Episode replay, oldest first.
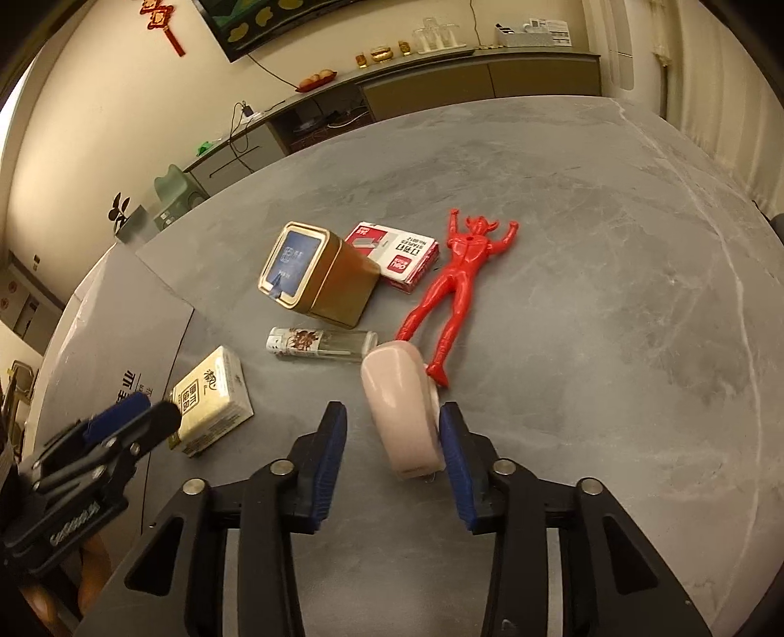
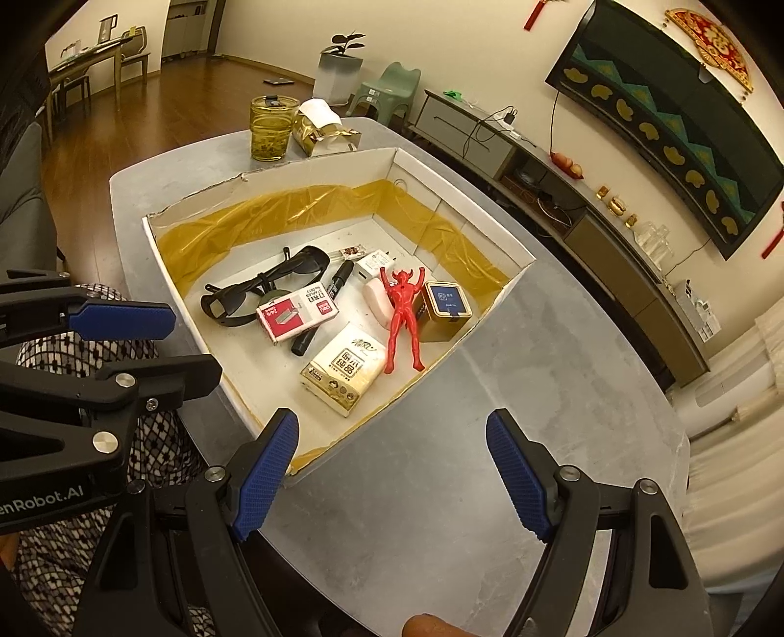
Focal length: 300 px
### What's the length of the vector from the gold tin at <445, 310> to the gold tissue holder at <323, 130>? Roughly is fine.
42 cm

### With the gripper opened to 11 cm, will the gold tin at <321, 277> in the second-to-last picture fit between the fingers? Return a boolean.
true

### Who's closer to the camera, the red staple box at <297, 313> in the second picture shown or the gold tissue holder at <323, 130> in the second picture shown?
the red staple box

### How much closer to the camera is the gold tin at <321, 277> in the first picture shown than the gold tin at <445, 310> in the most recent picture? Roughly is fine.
15 cm

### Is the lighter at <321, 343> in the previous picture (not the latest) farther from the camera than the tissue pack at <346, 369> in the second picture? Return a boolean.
false

